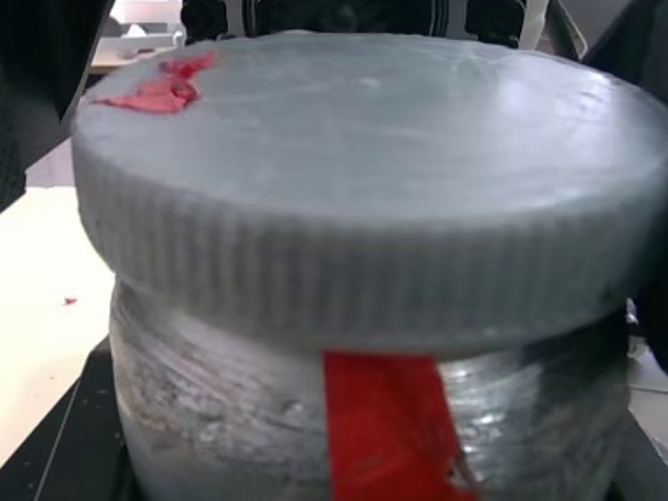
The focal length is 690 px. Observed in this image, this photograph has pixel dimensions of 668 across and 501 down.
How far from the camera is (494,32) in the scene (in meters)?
0.11

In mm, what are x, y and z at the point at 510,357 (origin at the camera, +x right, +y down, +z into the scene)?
(14, 9, 56)

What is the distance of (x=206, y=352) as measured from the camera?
0.176 ft

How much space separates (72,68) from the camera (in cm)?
9.7

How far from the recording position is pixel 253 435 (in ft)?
0.18

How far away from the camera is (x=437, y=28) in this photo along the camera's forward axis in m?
0.11

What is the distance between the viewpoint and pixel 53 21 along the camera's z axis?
9.2 centimetres

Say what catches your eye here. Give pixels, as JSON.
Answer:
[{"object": "lid", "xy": [381, 183]}]

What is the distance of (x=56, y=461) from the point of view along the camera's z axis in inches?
2.42

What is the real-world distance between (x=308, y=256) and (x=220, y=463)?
1.9 centimetres

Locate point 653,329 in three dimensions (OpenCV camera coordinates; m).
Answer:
(0.029, 0.007, 0.064)

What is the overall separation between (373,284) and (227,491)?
2.1cm

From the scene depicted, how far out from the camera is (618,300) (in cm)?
5.7

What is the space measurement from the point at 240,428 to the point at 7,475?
0.082 feet
